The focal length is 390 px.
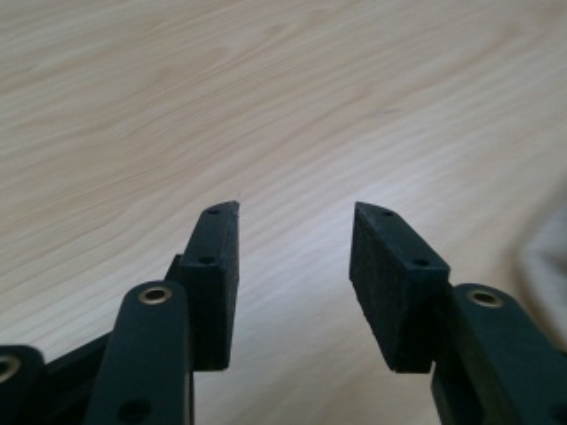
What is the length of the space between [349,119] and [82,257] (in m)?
0.16

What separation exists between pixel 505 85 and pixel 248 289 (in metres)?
0.20

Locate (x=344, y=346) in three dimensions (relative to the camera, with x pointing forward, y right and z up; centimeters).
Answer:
(14.8, 2.3, -5.1)

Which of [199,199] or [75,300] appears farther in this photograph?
[199,199]

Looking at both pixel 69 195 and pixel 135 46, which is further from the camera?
pixel 135 46

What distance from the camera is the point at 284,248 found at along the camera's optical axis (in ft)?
0.57

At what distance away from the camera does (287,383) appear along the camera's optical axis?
14.0cm

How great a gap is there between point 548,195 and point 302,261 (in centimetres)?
12.4

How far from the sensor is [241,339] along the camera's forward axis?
0.15m

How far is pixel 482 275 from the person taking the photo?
0.17m

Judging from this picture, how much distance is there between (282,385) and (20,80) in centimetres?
25.3

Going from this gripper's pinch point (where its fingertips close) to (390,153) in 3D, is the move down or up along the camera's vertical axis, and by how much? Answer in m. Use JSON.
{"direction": "up", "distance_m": 0.039}

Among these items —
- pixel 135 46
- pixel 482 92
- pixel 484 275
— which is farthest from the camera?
pixel 135 46

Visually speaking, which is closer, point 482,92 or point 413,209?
point 413,209

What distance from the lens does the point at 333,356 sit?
0.15 meters

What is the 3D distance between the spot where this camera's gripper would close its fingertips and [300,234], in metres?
0.06

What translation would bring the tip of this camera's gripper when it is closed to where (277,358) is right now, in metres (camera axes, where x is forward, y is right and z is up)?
(0.031, -0.005, -0.048)

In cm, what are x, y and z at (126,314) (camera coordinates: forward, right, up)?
(6.4, -2.7, -1.7)

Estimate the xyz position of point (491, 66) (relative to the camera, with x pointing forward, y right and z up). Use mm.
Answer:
(252, 132, 93)

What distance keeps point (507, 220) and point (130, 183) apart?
0.18m

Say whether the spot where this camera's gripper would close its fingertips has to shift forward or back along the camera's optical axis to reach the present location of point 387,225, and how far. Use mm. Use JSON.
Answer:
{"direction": "back", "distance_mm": 20}

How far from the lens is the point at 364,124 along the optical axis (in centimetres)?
22.0

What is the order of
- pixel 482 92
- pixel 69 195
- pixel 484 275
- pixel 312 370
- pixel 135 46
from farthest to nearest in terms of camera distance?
pixel 135 46, pixel 482 92, pixel 69 195, pixel 484 275, pixel 312 370

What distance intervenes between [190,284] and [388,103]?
192mm

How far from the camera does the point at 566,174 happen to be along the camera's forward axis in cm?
19.9

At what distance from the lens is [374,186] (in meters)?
0.19

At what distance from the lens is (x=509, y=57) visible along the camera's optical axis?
257 millimetres
